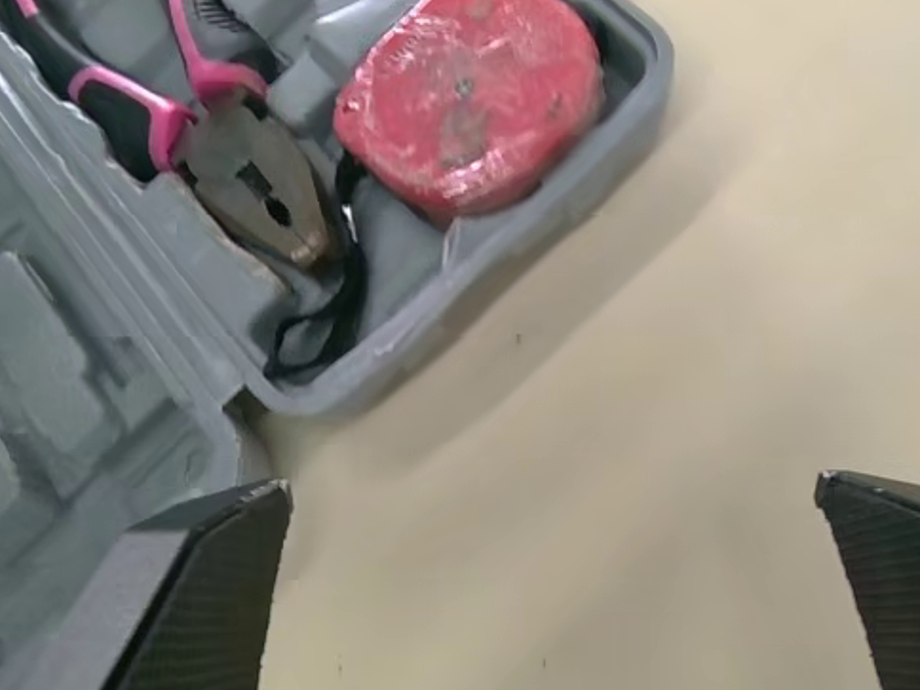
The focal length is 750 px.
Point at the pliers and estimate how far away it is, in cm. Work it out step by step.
Location: (242, 162)
Edges: (116, 157), (257, 36)
Apparent span = √((257 - 116)² + (157 - 36)²) = 186 px
Physical span ≈ 5.2 cm
Depth = focal length · physical span / apparent span = 750 · 5.2 / 186 = 21.0 cm
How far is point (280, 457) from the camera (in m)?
0.187
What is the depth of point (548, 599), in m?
0.164
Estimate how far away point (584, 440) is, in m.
0.171
